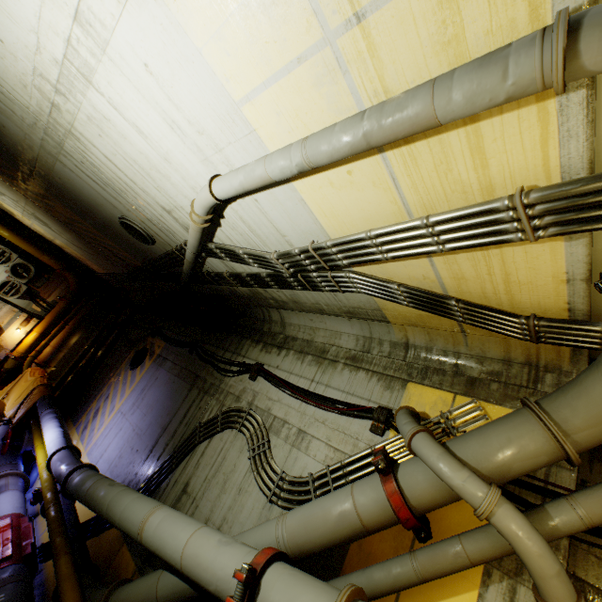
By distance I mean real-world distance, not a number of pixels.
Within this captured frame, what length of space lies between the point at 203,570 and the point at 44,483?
578 cm

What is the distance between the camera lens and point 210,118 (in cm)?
289

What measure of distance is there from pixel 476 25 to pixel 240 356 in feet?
21.8

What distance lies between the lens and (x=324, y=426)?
4.77 meters

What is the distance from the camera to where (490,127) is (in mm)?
1867

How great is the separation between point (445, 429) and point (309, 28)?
164 inches

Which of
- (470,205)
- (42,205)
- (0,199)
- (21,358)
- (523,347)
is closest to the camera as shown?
(470,205)

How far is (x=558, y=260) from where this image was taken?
2416mm

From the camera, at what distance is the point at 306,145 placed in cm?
234

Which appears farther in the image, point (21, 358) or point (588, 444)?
point (21, 358)

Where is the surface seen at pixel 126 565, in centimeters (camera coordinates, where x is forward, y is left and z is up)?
(536, 311, -471)

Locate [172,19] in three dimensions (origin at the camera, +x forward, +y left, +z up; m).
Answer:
(2.24, 0.96, 2.10)

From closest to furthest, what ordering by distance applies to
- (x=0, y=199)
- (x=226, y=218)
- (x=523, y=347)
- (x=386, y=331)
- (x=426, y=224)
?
(x=426, y=224)
(x=523, y=347)
(x=226, y=218)
(x=386, y=331)
(x=0, y=199)

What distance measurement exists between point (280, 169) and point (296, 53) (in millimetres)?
807

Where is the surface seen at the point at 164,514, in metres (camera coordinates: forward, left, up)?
(4.03, 1.83, -2.87)

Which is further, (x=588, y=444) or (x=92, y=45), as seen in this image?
(x=92, y=45)

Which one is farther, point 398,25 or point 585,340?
point 585,340

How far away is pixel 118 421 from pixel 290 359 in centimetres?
594

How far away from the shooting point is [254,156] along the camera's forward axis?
3043 millimetres

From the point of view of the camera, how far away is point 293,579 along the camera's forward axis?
2738 mm

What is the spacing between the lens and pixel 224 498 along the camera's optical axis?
5039 mm

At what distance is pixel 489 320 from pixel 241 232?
343 cm

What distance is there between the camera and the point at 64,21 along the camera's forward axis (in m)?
2.73
